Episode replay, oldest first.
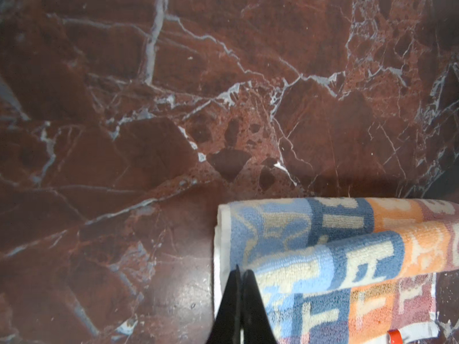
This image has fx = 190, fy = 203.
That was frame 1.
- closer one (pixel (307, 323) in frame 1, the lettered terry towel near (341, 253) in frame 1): the lettered terry towel near (341, 253) in frame 1
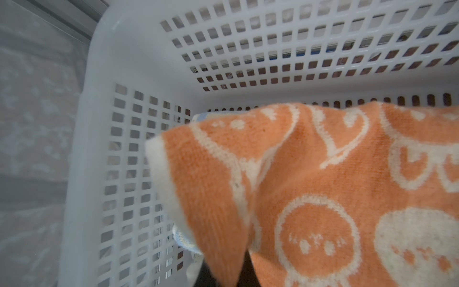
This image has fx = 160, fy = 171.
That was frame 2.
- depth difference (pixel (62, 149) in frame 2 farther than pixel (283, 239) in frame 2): 4.8 cm
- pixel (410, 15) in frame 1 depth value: 17.6 cm
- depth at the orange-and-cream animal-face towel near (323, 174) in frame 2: 10.1 cm
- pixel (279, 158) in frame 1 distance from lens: 15.5 cm
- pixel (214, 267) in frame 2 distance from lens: 6.4 cm
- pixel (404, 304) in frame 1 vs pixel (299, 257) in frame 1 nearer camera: pixel (299, 257) in frame 1
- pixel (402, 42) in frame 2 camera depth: 11.0 cm
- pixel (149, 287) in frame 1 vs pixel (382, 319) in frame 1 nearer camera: pixel (149, 287) in frame 1
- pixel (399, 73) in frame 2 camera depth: 13.1 cm
